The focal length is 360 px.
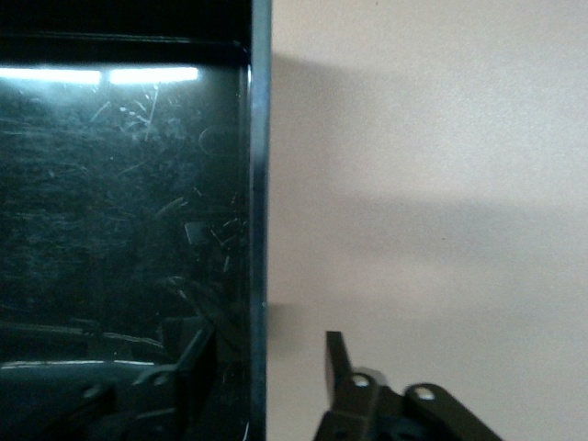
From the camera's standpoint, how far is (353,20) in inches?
6.33

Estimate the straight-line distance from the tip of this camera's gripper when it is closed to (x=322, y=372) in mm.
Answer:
49

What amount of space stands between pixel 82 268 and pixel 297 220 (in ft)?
0.353

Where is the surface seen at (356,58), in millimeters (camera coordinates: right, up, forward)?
(28, 76, 164)

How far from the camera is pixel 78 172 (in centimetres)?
16.2

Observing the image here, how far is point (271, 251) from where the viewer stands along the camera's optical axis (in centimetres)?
18.2

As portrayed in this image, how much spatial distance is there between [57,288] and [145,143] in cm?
8.5

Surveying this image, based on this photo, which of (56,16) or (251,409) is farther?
(56,16)

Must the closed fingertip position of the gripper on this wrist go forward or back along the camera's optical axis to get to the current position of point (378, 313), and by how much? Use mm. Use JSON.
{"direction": "forward", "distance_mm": 28}

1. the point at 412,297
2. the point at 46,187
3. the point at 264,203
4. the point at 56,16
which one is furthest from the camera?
the point at 412,297

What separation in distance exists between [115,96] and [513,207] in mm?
200

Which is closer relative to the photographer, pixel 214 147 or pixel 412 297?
pixel 214 147

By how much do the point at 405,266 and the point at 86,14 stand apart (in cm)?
18.2

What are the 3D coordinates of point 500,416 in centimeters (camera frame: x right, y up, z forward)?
(12.1, -11.6, 21.0)

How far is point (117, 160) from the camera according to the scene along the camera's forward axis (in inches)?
6.34

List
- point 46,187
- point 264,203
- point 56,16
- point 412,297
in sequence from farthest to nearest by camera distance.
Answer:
1. point 412,297
2. point 46,187
3. point 56,16
4. point 264,203

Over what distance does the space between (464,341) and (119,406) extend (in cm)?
17.4

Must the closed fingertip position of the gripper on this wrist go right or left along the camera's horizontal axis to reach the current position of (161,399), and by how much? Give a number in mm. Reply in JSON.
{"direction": "left", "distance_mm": 30}

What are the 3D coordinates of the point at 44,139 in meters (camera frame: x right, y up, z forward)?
(-0.113, 0.037, 0.158)

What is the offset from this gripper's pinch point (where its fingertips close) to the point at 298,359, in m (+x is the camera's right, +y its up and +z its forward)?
(0.012, -0.016, 0.031)

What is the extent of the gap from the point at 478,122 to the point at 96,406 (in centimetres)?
19.3

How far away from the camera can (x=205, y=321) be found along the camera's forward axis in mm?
178

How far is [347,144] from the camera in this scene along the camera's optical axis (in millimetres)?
172

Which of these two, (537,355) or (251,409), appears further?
(537,355)

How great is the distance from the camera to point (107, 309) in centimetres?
17.5

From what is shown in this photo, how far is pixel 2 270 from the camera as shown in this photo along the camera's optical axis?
171 mm

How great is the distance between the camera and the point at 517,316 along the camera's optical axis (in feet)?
0.644
